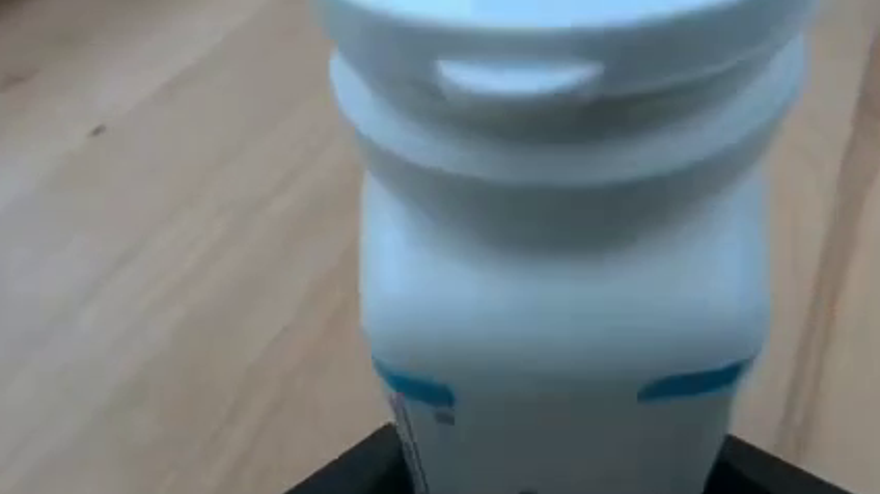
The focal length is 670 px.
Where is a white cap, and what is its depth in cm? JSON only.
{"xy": [524, 34], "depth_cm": 4.4}
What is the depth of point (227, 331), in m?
0.131
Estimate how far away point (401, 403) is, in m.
0.068
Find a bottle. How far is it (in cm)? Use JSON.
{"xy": [565, 92], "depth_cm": 4.5}
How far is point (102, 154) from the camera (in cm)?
17.1
